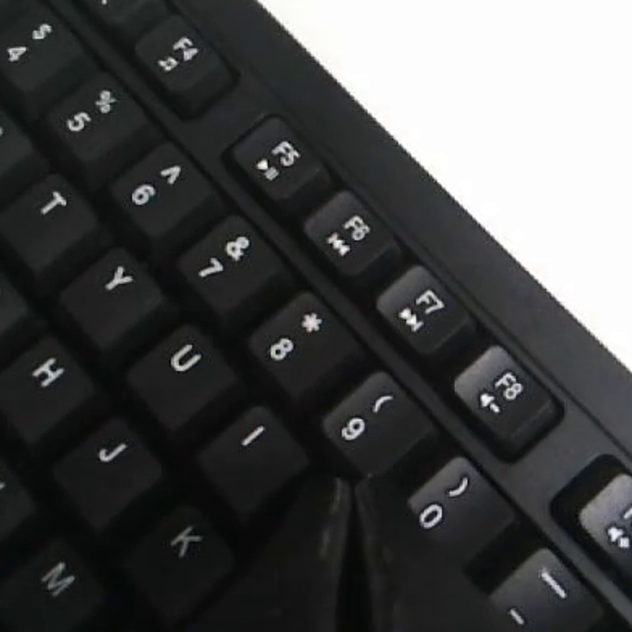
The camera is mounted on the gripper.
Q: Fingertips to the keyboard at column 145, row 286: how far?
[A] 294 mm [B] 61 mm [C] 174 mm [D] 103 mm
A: [B] 61 mm
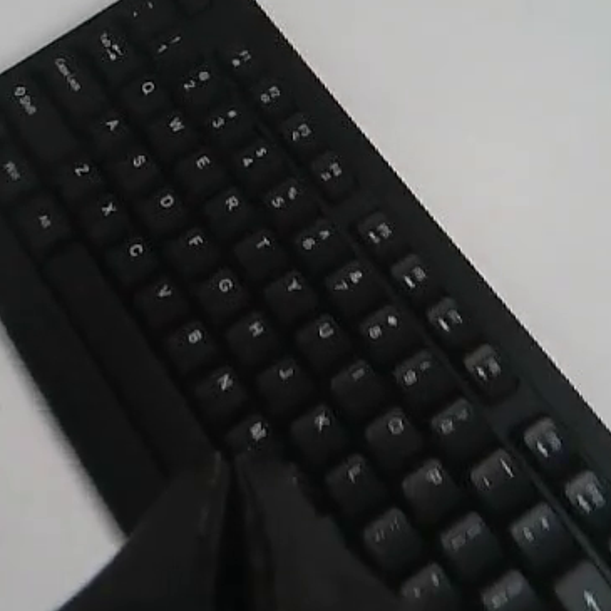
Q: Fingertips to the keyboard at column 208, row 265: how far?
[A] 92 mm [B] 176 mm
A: [B] 176 mm
